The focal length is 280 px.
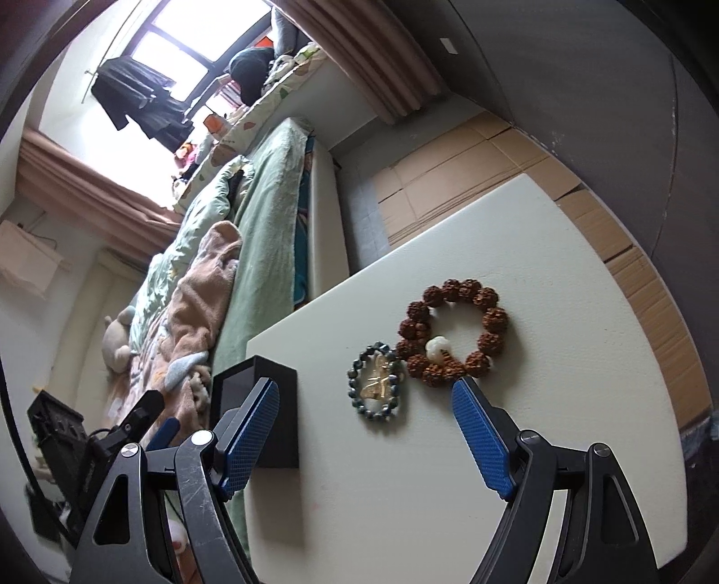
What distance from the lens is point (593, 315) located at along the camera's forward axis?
0.14 m

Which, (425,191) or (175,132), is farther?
(175,132)

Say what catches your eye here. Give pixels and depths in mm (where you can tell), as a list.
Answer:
- table (448, 493): 161 mm
- brown bracelet (492, 319)
- grey bead bracelet (353, 381)
- black box (283, 404)

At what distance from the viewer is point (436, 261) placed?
0.26 meters

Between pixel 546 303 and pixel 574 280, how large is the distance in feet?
0.10

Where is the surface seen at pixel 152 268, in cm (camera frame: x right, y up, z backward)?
(-115.7, 22.2, -117.9)

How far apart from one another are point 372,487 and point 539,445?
18.0cm

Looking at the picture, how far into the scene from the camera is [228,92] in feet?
5.10

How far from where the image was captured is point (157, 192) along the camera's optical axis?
1587mm

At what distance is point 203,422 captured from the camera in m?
0.40

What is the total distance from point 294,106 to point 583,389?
173.2 cm

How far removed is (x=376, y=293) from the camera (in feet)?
0.94

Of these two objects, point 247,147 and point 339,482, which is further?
point 247,147

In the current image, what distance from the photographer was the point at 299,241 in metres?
0.76

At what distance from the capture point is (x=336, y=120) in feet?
4.48

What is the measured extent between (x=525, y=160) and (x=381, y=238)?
2.037ft

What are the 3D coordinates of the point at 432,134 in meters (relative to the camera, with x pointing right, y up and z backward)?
(0.333, 0.847, -1.120)

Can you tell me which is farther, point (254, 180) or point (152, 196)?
point (152, 196)
